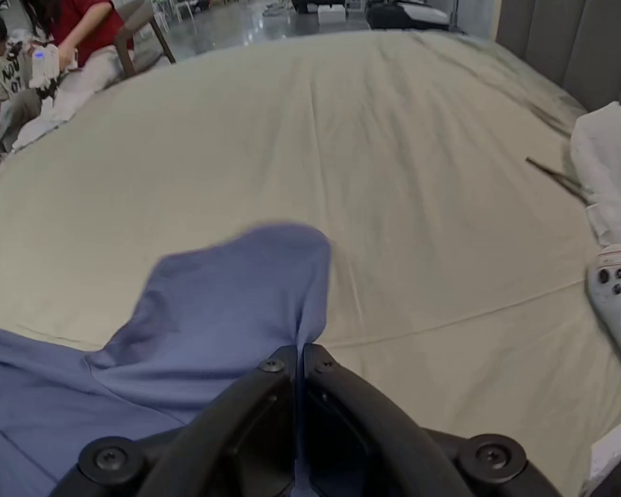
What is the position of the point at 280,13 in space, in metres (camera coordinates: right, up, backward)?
(-0.419, 3.299, -2.800)

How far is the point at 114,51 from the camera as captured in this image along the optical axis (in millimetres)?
713

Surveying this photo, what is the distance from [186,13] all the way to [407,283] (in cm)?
658.4

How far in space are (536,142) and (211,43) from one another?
353.5 centimetres

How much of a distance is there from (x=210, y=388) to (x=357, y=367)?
0.10 metres

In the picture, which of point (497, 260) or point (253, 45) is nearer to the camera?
point (497, 260)

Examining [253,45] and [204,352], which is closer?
[204,352]

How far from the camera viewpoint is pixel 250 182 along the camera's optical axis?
0.28 metres

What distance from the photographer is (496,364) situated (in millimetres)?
163

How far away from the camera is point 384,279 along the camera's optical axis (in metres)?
0.21

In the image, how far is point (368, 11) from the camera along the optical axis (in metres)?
1.59

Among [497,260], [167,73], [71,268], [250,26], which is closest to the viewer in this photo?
[497,260]

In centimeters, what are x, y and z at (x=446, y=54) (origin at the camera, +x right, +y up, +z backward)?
(31.0, 43.1, -44.7)

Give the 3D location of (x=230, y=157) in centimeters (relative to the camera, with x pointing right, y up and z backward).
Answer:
(-9.8, 11.0, -30.4)

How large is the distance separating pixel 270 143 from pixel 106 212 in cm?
23.3

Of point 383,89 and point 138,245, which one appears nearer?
point 138,245

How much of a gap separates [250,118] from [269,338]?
0.31 meters

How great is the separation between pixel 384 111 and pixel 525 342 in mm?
319

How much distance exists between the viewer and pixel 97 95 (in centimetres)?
58.8

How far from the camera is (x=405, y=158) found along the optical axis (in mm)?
276

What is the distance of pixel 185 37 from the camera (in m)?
2.92

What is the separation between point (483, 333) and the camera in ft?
0.58

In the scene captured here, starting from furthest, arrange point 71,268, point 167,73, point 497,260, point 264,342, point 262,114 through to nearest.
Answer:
point 167,73 > point 262,114 > point 71,268 > point 497,260 > point 264,342
